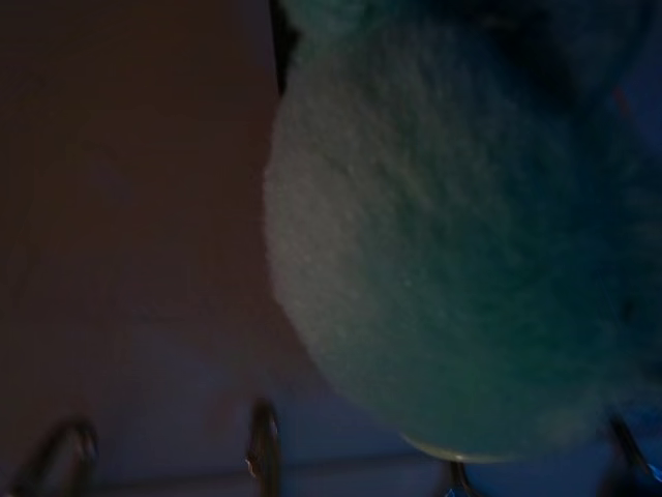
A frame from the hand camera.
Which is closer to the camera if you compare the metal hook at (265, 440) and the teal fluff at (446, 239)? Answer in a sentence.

Comparing the metal hook at (265, 440) and the teal fluff at (446, 239), the smaller distance from the camera belongs to the teal fluff.

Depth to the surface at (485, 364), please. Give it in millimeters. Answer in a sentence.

The distance between the lens and the surface at (485, 364) is 68mm.

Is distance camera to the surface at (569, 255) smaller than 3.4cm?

No.

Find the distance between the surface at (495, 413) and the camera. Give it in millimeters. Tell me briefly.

The camera is separated from the surface at (495, 413) by 76mm.

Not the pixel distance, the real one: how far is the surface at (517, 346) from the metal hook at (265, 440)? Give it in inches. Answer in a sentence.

A straight line from the surface at (517, 346) to the metal hook at (265, 440) would be 3.1in long.

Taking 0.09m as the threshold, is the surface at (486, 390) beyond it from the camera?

No.

